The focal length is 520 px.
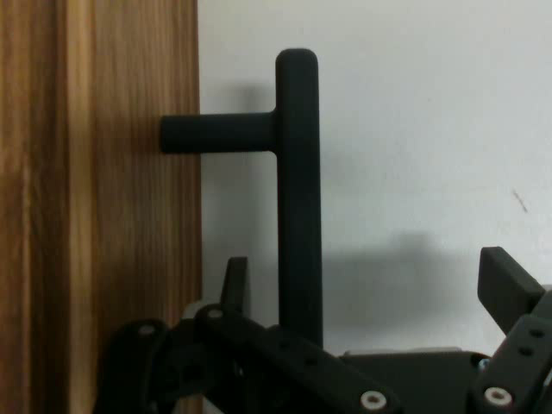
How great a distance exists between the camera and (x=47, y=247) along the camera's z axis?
12.3cm

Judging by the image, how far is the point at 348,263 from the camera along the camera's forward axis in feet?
0.770

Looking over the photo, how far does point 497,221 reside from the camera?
227mm

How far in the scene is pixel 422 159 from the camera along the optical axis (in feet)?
0.760

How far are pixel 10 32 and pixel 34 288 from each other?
5.9 cm

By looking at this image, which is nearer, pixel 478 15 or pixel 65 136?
pixel 65 136

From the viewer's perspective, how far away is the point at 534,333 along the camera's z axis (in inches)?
4.55

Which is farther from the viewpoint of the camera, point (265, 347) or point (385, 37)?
point (385, 37)

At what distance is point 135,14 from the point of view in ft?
0.553

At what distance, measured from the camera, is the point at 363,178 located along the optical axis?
0.235 meters

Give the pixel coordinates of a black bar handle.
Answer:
(298,190)

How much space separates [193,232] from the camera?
23.0 cm

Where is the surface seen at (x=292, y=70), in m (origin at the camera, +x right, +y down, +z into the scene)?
(0.006, -0.046, 0.178)

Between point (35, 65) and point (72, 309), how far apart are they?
0.058 m

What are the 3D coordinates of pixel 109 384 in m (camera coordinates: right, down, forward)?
(-0.034, 0.036, 0.108)

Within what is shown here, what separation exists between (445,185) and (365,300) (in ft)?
0.203

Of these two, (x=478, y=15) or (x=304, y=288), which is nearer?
(x=304, y=288)

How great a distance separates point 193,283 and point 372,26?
0.459ft
